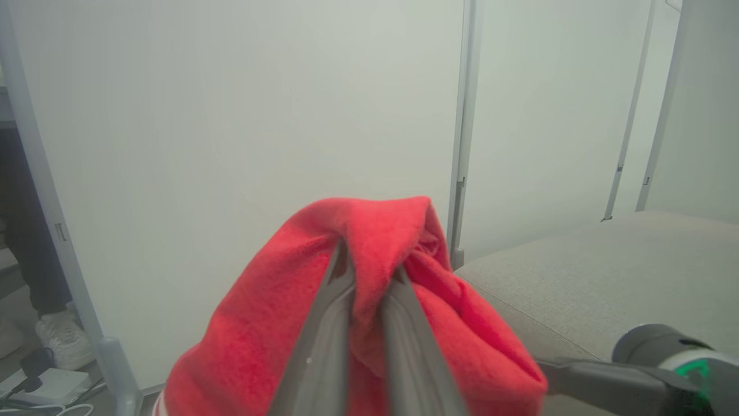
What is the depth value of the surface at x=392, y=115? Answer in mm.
Its depth is about 768mm.
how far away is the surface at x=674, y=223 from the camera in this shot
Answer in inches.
The camera is 33.8in from the surface at x=674, y=223.
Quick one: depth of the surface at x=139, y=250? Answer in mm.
The surface at x=139, y=250 sits about 577mm away.
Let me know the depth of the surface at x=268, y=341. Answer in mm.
It's roughly 104mm from the lens.
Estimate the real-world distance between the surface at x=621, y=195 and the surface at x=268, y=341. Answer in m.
About 1.876m, straight-line.
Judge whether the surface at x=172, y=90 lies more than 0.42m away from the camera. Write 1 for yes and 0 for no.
1
